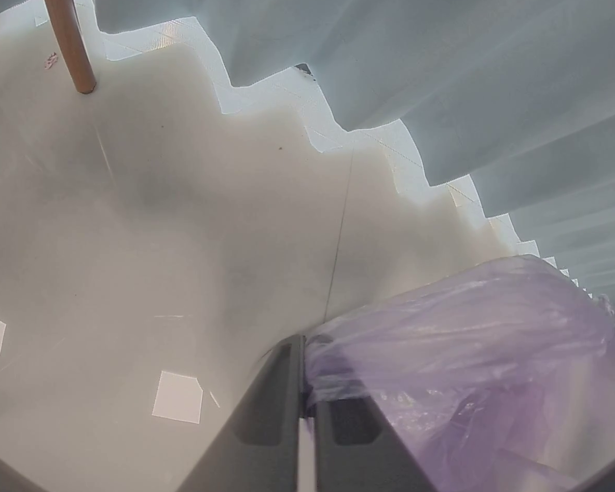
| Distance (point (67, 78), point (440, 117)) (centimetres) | 55.6 |
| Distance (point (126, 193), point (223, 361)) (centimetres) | 21.8 |
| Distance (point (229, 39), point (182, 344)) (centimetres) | 35.8 |
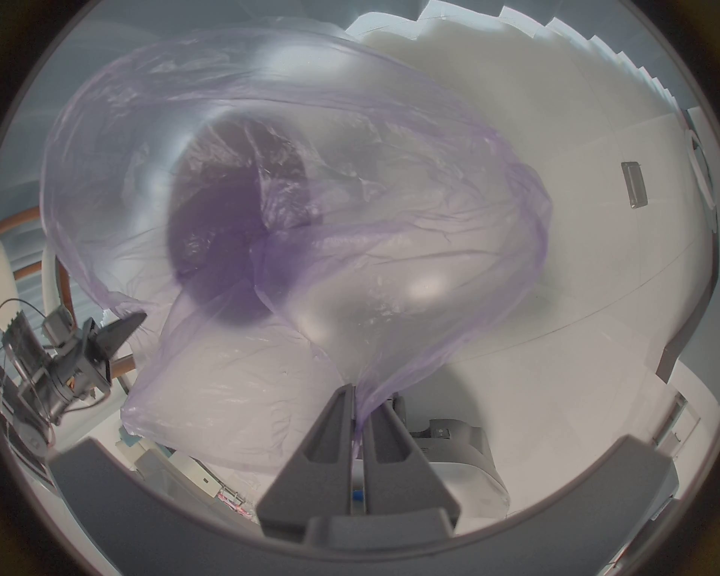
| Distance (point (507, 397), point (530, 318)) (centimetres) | 19.4 |
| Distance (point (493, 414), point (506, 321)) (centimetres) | 23.3 |
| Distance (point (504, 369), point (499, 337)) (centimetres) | 8.8 |
